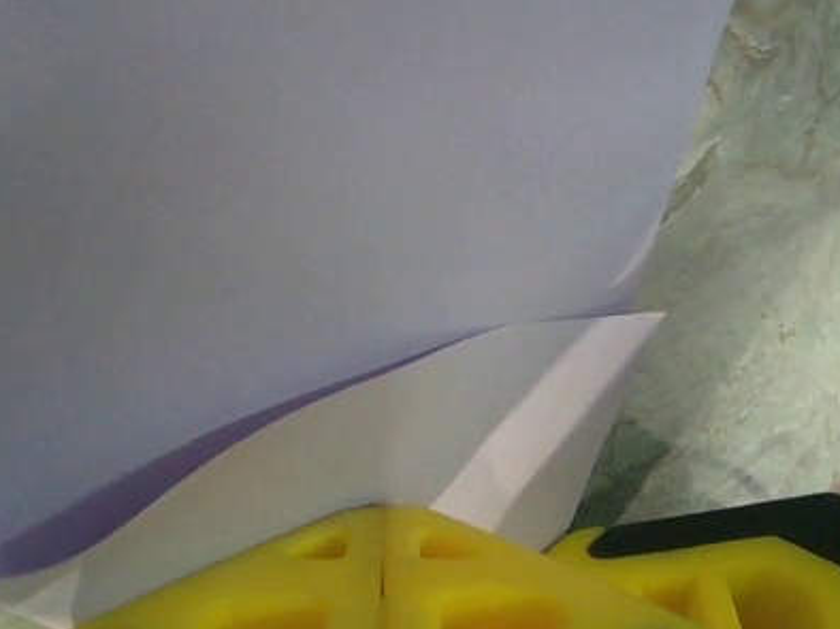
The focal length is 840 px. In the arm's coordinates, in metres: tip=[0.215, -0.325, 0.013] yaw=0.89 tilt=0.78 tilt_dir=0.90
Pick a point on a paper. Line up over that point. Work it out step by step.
Paper: pixel (246, 88)
Spot straight below the gripper: (366, 546)
Offset right in the picture: about -0.013 m
Offset up in the picture: about 0.055 m
Picture right, in the arm's axes = (cos(yaw), sin(yaw)) = (cos(0.89), sin(0.89)) = (0.629, 0.777)
Picture up, in the arm's axes = (-sin(yaw), cos(yaw)) = (-0.777, 0.629)
Move = offset right * picture right + offset up * picture up = -0.013 * (0.629, 0.777) + 0.055 * (-0.777, 0.629) = (-0.051, 0.024) m
Target = tip + move = (0.215, -0.325) + (-0.051, 0.024) = (0.164, -0.301) m
Length of the move = sqrt((-0.051)^2 + 0.024^2) = 0.056 m
Already lined up (within 0.02 m)? 0.056 >= 0.02, so no
